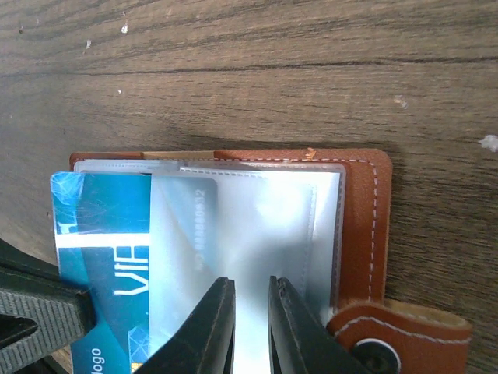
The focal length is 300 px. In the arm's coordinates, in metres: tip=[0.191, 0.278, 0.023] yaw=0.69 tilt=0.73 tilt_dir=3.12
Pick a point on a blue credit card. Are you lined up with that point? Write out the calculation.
Blue credit card: at (101, 226)
Going straight down, the gripper lands at: (257, 294)
Offset right in the picture ≈ -0.046 m
Offset up in the picture ≈ 0.021 m
Picture right, in the arm's axes = (cos(yaw), sin(yaw)) = (cos(0.69), sin(0.69)) = (0.771, 0.637)
Picture up, in the arm's axes = (-sin(yaw), cos(yaw)) = (-0.637, 0.771)
Move = offset right * picture right + offset up * picture up = -0.046 * (0.771, 0.637) + 0.021 * (-0.637, 0.771) = (-0.049, -0.013) m
Goal = tip + move = (0.191, 0.278) + (-0.049, -0.013) = (0.142, 0.265) m
Distance to move = sqrt((-0.049)^2 + (-0.013)^2) = 0.051 m
Lined up (within 0.02 m)? 0.051 >= 0.02, so no
